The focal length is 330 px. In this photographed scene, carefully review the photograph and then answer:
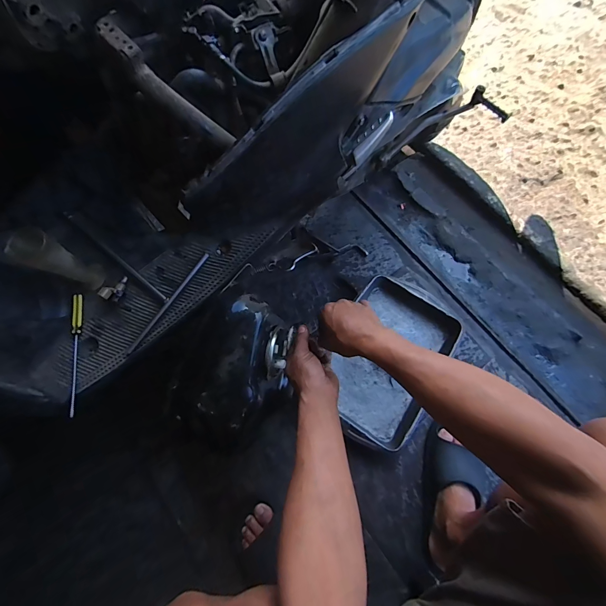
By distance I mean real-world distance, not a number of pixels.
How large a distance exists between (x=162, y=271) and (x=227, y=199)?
0.166 meters

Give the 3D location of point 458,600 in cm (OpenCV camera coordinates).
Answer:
(19.9, 37.9, 41.9)

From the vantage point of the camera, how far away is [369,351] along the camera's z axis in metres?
0.425

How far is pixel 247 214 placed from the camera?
19.78 inches

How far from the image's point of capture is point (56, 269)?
1.559 ft

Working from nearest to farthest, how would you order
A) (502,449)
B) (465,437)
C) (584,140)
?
1. (502,449)
2. (465,437)
3. (584,140)

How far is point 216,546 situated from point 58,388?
44.0 cm

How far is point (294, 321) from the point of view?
803mm

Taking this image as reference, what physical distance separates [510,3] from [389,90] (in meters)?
1.280

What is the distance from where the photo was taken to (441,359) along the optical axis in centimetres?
38.2

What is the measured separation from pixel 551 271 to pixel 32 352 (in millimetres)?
1171

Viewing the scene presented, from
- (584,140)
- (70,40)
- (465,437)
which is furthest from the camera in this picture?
(584,140)

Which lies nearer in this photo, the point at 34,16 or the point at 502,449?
the point at 502,449

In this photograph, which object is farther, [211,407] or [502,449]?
[211,407]

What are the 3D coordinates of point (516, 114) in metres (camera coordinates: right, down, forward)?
(0.692, -0.612, 1.066)

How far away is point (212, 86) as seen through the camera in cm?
42.3

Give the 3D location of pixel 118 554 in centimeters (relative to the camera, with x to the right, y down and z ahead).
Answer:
(-34.8, 47.5, 61.9)

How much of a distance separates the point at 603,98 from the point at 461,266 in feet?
2.738

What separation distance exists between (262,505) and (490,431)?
1.609 ft

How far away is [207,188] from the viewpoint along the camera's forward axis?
18.20 inches

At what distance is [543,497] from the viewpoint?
29.4 cm

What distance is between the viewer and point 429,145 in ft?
3.301

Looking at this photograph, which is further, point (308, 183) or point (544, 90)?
point (544, 90)
